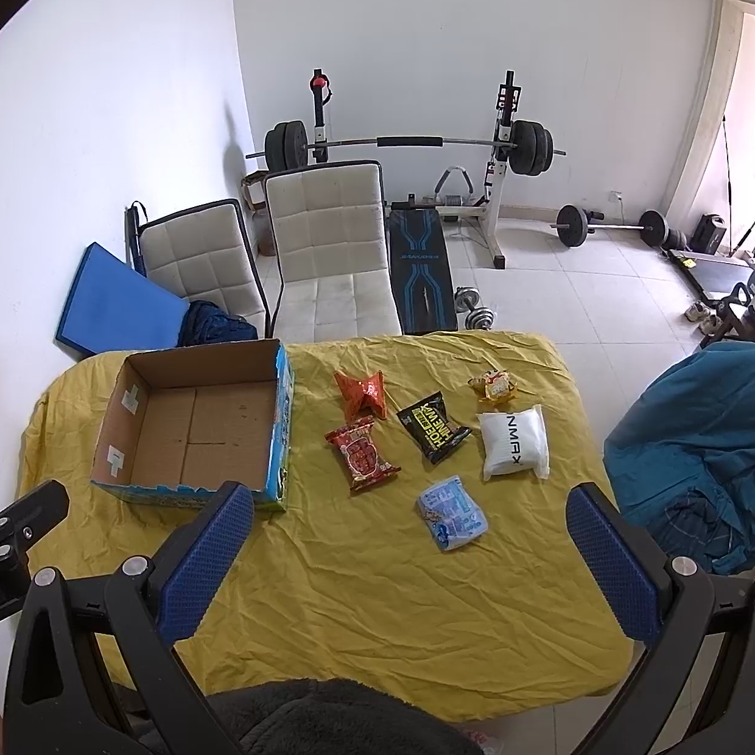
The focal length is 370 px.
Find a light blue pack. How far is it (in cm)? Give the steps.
Pixel: (452, 513)
Endpoints: (427, 527), (474, 501)
Apparent span = sqrt((474 - 427)^2 + (527 - 501)^2) = 54 px
True span: about 8.6 cm
Depth = focal length * true span / apparent span = 370 * 8.6 / 54 = 58.9 cm
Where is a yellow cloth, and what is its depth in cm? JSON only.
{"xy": [388, 585], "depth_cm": 52.7}
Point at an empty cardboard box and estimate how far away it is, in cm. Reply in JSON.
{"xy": [200, 433], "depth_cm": 64.7}
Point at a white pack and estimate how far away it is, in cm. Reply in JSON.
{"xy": [514, 442], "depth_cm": 62.5}
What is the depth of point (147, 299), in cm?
96.8
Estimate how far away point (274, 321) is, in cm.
129.8
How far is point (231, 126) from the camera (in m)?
1.547
